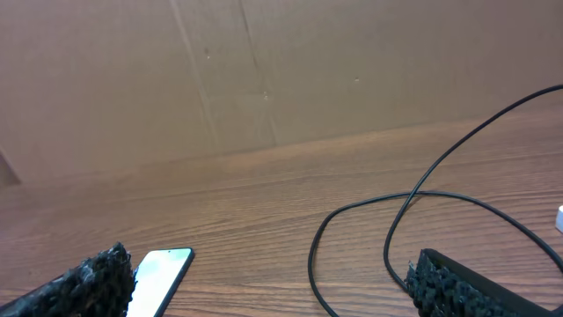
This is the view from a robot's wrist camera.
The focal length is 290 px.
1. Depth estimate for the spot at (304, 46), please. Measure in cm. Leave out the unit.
56.0
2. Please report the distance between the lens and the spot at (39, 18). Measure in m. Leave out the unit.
0.643
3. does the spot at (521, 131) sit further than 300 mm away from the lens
yes
